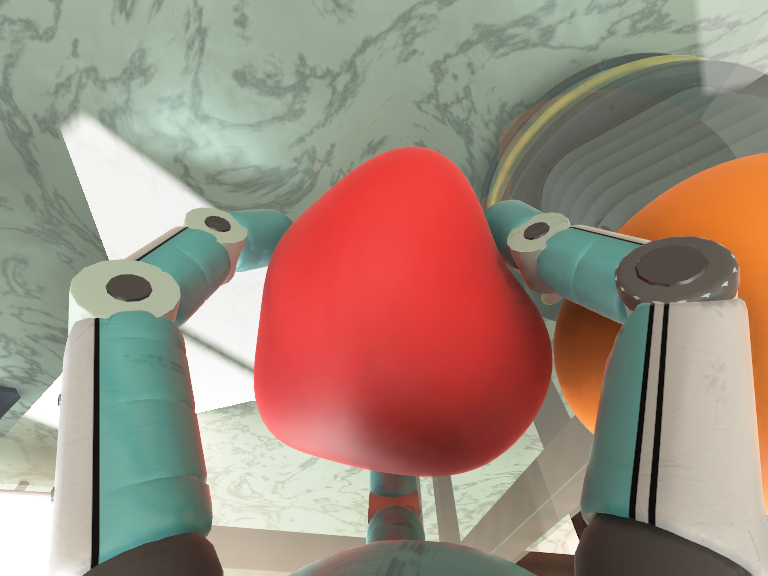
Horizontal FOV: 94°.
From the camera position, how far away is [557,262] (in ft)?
0.28

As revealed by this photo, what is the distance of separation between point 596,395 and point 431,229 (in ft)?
0.22

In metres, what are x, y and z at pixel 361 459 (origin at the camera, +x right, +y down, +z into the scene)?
(-0.005, 0.038, 0.079)

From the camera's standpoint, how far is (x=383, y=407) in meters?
0.07

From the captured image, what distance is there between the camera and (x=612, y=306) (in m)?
0.07

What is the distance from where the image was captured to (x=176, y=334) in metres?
0.07

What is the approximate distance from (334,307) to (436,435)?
0.04 m

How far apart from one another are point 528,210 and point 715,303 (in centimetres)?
5.4

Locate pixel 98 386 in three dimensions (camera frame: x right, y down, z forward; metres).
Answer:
(-0.043, 0.015, 0.054)

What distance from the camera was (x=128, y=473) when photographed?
0.05 m

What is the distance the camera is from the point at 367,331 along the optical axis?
0.08 m

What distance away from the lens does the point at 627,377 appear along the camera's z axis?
5.7 centimetres

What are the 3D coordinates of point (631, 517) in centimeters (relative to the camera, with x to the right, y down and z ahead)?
(3.1, 2.9, 4.5)

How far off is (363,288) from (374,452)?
1.38 inches

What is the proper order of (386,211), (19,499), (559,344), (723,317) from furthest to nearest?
(19,499)
(559,344)
(386,211)
(723,317)

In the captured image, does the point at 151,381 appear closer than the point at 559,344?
Yes

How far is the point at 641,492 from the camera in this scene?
45mm

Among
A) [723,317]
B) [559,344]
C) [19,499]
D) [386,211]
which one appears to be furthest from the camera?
[19,499]

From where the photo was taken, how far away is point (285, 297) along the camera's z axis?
0.09 m

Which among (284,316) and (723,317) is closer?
(723,317)

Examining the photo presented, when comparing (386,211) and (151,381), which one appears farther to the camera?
(386,211)

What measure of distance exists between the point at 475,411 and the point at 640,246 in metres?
0.05

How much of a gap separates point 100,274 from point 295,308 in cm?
3.8
